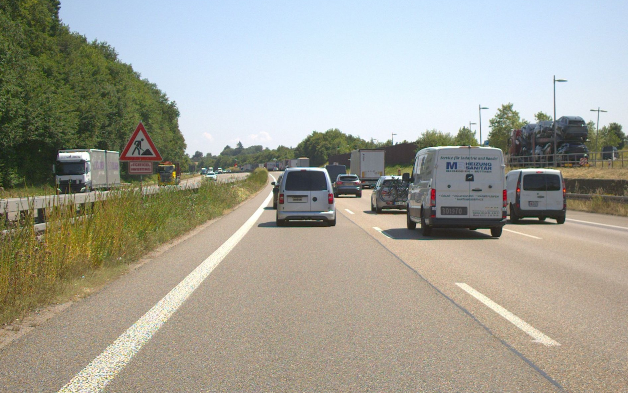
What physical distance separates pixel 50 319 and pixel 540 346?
5311 millimetres

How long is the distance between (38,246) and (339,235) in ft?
49.0

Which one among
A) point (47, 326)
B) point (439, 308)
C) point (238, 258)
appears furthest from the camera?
point (238, 258)

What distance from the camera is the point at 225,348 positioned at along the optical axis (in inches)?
396

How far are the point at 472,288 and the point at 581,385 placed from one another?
7218mm

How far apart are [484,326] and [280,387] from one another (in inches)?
163

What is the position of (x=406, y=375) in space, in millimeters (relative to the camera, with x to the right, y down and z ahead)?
(721, 1385, 8911)

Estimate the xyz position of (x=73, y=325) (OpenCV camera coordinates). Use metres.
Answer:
(-2.44, 1.30, 11.56)

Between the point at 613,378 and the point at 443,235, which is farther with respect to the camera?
the point at 443,235

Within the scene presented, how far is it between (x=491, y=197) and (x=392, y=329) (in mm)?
15910

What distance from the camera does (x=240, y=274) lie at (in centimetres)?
1768

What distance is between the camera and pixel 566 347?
10492mm

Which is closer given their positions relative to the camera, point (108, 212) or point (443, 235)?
point (108, 212)

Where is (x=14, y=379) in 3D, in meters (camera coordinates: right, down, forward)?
(-2.25, 1.37, 8.58)

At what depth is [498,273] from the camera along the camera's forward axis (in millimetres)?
18250

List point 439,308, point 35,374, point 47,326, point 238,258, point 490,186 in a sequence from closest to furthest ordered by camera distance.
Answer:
point 35,374
point 47,326
point 439,308
point 238,258
point 490,186

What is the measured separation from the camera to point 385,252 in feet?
74.8

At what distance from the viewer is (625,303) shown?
1403 cm

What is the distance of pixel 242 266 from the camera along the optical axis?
19183 mm

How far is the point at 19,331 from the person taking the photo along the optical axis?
11.4m

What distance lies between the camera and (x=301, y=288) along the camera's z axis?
1556cm

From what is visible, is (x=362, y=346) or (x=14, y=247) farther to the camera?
(x=14, y=247)

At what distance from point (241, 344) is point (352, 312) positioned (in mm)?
2666
